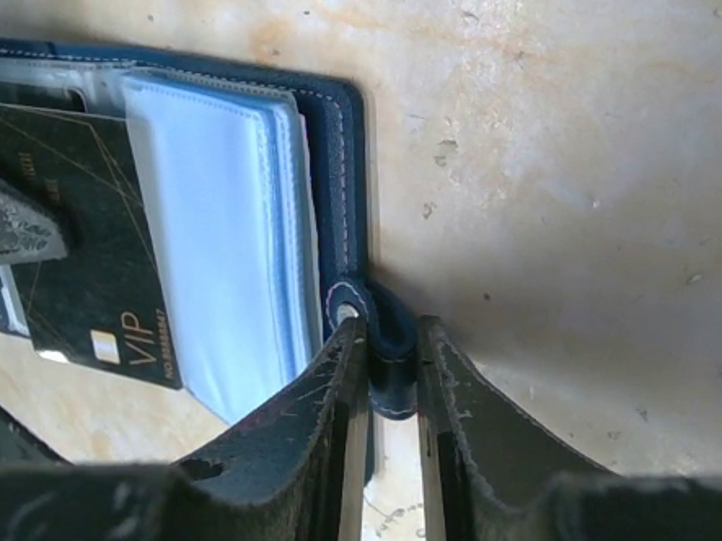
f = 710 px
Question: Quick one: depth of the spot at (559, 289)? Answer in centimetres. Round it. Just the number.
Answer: 13

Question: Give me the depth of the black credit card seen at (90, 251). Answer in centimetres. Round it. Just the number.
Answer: 21

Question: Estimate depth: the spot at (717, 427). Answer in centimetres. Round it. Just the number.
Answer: 12

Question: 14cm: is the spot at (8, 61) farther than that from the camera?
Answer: Yes.

